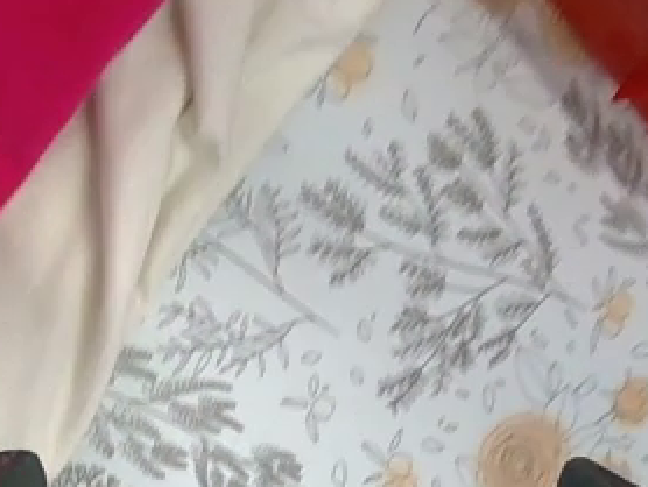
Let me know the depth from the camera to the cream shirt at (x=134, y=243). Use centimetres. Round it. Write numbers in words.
twenty-five centimetres
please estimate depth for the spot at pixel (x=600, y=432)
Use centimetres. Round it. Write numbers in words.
thirty-five centimetres
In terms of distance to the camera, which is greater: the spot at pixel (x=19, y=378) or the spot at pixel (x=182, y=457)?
the spot at pixel (x=182, y=457)
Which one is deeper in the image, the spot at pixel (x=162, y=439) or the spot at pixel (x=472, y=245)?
the spot at pixel (x=472, y=245)
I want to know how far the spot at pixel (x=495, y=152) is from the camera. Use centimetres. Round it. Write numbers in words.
thirty-three centimetres
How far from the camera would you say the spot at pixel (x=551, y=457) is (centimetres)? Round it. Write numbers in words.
thirty-four centimetres
